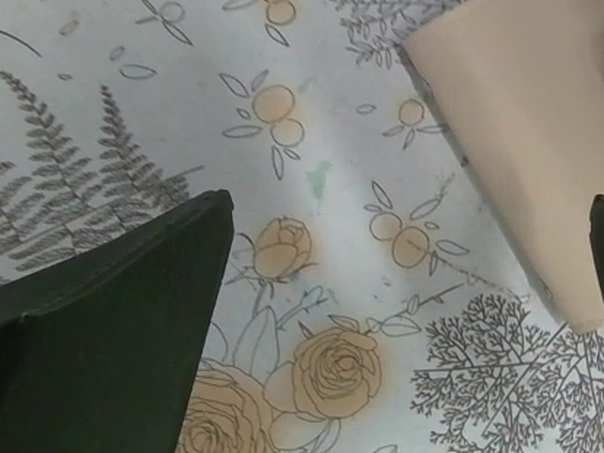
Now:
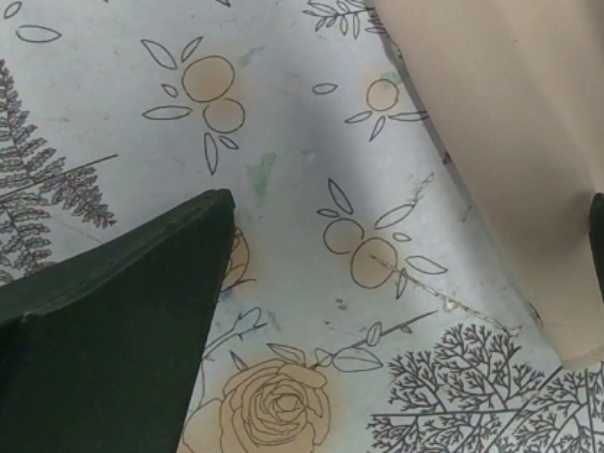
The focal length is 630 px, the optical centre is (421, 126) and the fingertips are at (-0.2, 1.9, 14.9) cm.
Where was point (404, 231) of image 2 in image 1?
[433, 221]
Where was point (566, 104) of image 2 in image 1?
[567, 120]
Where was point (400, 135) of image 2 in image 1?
[426, 144]
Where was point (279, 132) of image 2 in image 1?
[331, 144]
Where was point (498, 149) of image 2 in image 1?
[511, 156]
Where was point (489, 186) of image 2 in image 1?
[503, 185]
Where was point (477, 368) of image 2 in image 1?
[496, 330]
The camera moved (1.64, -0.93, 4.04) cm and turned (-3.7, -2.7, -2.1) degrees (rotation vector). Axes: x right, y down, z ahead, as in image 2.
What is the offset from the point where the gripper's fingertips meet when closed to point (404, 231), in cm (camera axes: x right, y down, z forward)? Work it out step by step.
Same point in image 1: (433, 221)
Lens distortion: small
With the camera's turn undone = (433, 221) rotated by (3.7, 2.7, 2.1) degrees = (460, 181)
Parallax in x = 460 - 404 = 56 px
Pixels from centre = 460 - 421 = 39 px
Depth = (focal length * move right - pixels from centre * move ahead) / parallax = (630 * 1.64 - 39 * 4.04) / 56 = (1033.2 - 157.56) / 56 = 875.64 / 56 = 15.6 cm
Right of the camera = (x - centre x) * depth / focal length = (404 - 421) * 15.6 / 630 = -0.4 cm
Down from the camera = (y - centre y) * depth / focal length = (231 - 126) * 15.6 / 630 = 2.6 cm
From the fingertips = (right, down, depth) - fingertips = (-0.4, 2.6, 15.6) - (-0.2, 1.9, 14.9) = (-0.2, 0.7, 0.7) cm
If I closed now, would that point be between the fingertips? yes
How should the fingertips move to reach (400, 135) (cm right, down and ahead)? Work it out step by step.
Same point in image 1: (426, 144)
Lens distortion: small
With the camera's turn undone = (426, 144) rotated by (3.7, 2.7, 2.1) degrees = (456, 104)
Parallax in x = 456 - 400 = 56 px
Pixels from centre = 456 - 421 = 35 px
Depth = (focal length * move right - pixels from centre * move ahead) / parallax = (630 * 1.64 - 35 * 4.04) / 56 = (1033.2 - 141.4) / 56 = 891.8 / 56 = 15.9 cm
Right of the camera = (x - centre x) * depth / focal length = (400 - 421) * 15.9 / 630 = -0.5 cm
Down from the camera = (y - centre y) * depth / focal length = (135 - 126) * 15.9 / 630 = 0.2 cm
From the fingertips = (right, down, depth) - fingertips = (-0.5, 0.2, 15.9) - (-0.2, 1.9, 14.9) = (-0.3, -1.7, 1.0) cm
If I closed now, would that point be between the fingertips? no
